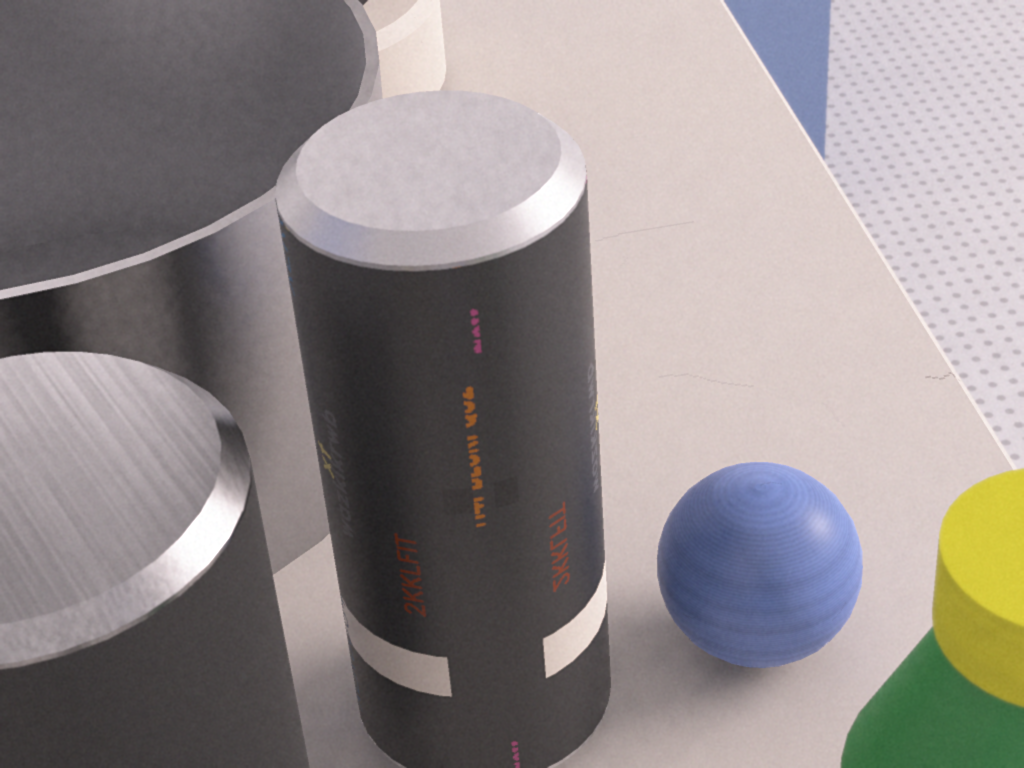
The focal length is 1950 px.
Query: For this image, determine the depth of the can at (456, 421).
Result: 331 millimeters
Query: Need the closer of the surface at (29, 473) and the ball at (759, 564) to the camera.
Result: the surface at (29, 473)
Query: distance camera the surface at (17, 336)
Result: 380 millimeters
